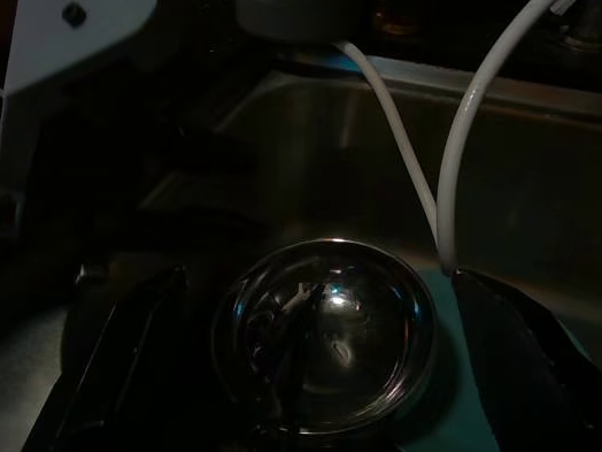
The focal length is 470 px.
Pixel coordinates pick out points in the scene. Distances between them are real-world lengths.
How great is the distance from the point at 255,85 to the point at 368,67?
10.2 cm

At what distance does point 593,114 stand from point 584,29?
8.2cm

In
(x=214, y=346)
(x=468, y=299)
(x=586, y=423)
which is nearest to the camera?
(x=586, y=423)

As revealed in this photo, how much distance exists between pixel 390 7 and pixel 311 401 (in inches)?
13.76

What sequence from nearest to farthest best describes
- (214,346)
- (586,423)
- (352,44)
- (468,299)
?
1. (586,423)
2. (468,299)
3. (214,346)
4. (352,44)

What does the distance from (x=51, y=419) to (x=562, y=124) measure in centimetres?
42.7

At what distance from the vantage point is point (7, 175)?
0.408 ft

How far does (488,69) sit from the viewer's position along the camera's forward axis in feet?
0.910

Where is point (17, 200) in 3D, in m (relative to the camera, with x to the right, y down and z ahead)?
(-0.083, -0.007, 0.131)

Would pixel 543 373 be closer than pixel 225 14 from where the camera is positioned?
Yes

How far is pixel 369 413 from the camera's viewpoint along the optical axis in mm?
343

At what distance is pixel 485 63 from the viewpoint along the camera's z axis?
0.915 feet

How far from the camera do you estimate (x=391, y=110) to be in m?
0.419

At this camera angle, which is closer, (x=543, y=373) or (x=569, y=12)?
(x=543, y=373)

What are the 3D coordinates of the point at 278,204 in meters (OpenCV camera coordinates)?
(-0.023, -0.022, 0.467)

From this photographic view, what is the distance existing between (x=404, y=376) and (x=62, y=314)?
0.250m

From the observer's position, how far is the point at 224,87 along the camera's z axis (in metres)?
0.365

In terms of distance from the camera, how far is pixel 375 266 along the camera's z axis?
1.353 feet

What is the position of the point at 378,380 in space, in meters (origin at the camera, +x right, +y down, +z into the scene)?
(0.060, 0.119, 0.364)

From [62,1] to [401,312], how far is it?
33.4 centimetres

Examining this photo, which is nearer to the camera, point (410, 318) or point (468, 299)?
point (468, 299)

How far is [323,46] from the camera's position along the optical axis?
0.423 m

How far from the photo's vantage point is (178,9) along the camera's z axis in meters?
0.118
